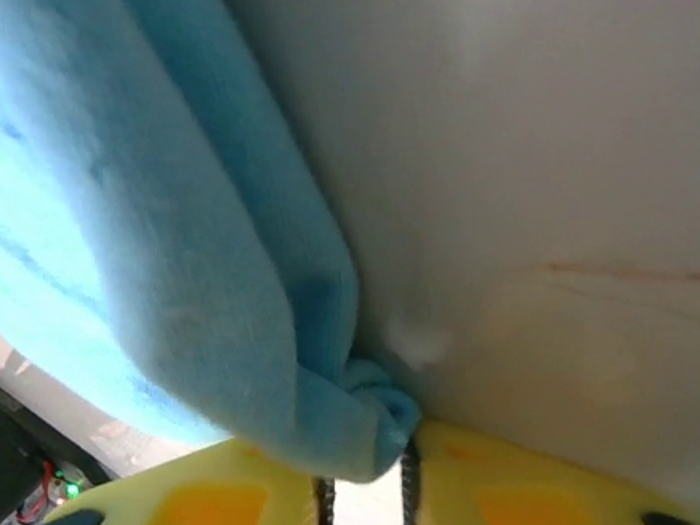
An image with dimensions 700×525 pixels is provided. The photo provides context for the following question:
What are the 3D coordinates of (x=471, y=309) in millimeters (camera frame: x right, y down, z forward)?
(13, 5, 68)

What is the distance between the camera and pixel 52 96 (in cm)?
5.3

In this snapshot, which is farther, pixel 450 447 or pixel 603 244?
pixel 450 447

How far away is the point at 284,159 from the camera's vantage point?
62 mm

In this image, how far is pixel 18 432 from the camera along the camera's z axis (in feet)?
1.380

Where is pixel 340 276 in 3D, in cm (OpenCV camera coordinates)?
(-0.1, 0.1, 7.0)

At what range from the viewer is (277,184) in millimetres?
63

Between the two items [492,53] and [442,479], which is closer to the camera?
[492,53]

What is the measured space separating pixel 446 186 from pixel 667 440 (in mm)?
34

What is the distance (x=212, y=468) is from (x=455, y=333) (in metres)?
0.032

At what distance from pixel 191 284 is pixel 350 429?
28 millimetres

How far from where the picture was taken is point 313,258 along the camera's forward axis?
0.222ft

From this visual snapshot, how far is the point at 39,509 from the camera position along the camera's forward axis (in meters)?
0.440

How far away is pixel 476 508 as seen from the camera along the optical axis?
67 millimetres

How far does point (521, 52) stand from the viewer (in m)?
0.044

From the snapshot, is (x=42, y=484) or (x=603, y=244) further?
(x=42, y=484)

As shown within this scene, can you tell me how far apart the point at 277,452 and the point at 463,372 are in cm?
2.4

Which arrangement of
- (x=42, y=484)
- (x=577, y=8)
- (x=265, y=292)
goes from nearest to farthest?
(x=577, y=8) < (x=265, y=292) < (x=42, y=484)

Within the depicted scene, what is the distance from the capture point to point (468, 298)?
0.220ft

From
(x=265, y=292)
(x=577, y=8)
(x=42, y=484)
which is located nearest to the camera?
(x=577, y=8)

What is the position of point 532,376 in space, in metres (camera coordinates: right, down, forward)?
(0.020, 0.012, 0.070)

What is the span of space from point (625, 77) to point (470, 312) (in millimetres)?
33

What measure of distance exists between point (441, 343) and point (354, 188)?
0.022 m
